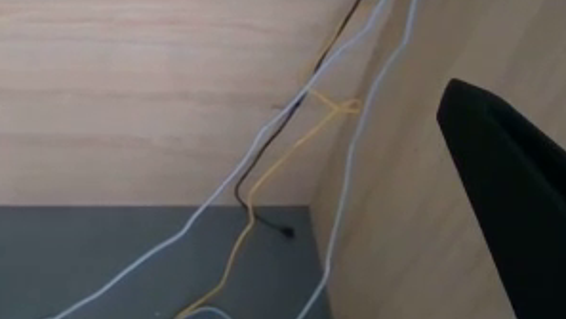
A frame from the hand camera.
closest to cam between the spot at (x=458, y=218) and the spot at (x=309, y=249)? Answer: The spot at (x=458, y=218).
the depth at the spot at (x=399, y=310), in cm? Answer: About 97.0 cm.
Could you estimate how far the spot at (x=311, y=167) is from the camera, in cm? Answer: About 122.8 cm.
Give the depth of the spot at (x=48, y=29) relative to the camera. [cm] Answer: About 88.2 cm.
What's the distance from my viewpoint to the spot at (x=100, y=18), in cm? Answer: About 88.4 cm.
quick q: the spot at (x=252, y=33) under 50 cm from the cam? Answer yes or no. Answer: No.
